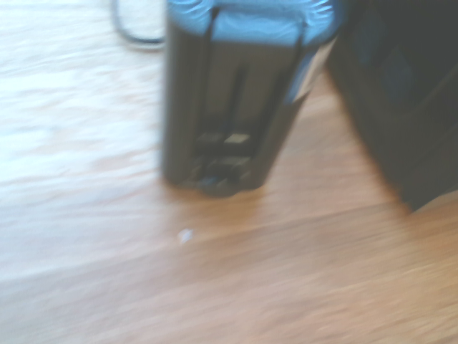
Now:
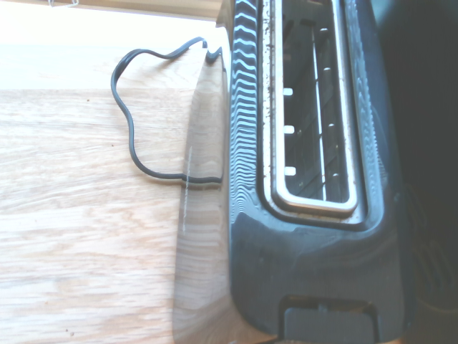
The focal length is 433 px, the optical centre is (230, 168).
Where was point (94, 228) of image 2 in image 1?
[82, 88]
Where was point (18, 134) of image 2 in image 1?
[13, 16]
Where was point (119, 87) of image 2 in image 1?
out of view
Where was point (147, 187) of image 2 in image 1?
[131, 54]
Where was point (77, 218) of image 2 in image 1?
[67, 80]
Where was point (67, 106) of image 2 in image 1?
out of view
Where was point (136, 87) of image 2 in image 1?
out of view
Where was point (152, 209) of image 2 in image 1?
[136, 72]
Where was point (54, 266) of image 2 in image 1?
[47, 118]
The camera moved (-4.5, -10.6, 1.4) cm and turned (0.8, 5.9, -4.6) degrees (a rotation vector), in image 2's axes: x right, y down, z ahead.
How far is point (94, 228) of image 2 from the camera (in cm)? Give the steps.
In image 1: (82, 88)
Lens distortion: small
Corrected for the turn = (82, 88) rotated by (-0.8, -5.9, 4.6) degrees = (38, 77)
Parallax in y = 77 - 228 = -151 px
Pixels from centre = 77 - 168 = -91 px
Depth = (focal length * move down - pixels from centre * move ahead) / parallax = (433 * (-10.6) - (-91) * 1.4) / (-151) = (-4589.8 - (-127.4)) / (-151) = -4462.4 / (-151) = 29.6 cm
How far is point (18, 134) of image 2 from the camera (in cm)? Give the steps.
In image 1: (13, 16)
Lens distortion: small
Corrected for the turn = (13, 16) rotated by (-0.8, -5.9, 4.6) degrees = (-31, -5)
Parallax in y = -5 - 134 = -139 px
Pixels from centre = -5 - 168 = -173 px
Depth = (focal length * move down - pixels from centre * move ahead) / parallax = (433 * (-10.6) - (-173) * 1.4) / (-139) = (-4589.8 - (-242.2)) / (-139) = -4347.6 / (-139) = 31.3 cm
